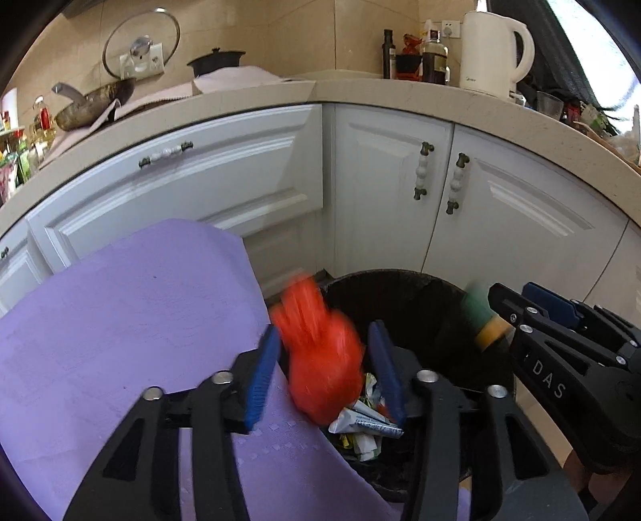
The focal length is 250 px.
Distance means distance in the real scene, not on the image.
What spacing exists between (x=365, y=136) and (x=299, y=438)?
574 millimetres

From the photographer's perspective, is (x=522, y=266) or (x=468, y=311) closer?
(x=468, y=311)

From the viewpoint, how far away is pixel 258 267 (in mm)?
777

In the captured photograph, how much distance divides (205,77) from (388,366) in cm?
76.7

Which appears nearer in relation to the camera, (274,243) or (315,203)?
(315,203)

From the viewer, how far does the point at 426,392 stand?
67 millimetres

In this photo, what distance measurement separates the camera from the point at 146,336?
155 millimetres

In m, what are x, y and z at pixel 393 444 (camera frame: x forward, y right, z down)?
(0.274, 0.099, 0.248)

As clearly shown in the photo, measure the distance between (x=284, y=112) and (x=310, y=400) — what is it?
0.579 metres

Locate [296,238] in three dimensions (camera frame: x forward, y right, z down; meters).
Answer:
(0.802, -0.088, -0.101)

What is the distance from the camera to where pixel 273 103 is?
0.484m

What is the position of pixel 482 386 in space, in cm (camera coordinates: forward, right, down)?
(23.1, 19.6, 14.4)

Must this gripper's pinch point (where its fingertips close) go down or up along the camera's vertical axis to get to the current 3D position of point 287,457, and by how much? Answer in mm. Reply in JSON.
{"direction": "down", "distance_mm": 63}

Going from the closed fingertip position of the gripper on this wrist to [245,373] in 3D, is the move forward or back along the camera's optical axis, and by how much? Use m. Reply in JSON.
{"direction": "back", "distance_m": 0.050}

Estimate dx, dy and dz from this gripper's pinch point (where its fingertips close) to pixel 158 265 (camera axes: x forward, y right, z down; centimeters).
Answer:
(9.1, -17.8, -3.9)

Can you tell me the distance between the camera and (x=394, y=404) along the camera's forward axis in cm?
6.9

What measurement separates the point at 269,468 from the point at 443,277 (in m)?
0.507

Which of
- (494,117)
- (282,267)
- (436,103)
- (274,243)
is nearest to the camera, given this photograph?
(494,117)

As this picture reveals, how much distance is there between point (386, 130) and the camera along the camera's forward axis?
45.1 centimetres

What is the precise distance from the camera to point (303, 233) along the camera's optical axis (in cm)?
80.2

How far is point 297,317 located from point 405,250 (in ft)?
1.645

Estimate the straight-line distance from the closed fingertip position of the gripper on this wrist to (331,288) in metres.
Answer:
0.174

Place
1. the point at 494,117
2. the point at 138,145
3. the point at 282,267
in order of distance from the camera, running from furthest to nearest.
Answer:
the point at 282,267 > the point at 138,145 > the point at 494,117

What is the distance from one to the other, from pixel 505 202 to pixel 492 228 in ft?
0.185

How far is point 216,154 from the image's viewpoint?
45.6cm

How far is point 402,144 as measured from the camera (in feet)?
1.433

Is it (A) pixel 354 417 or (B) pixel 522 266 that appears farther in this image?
(B) pixel 522 266
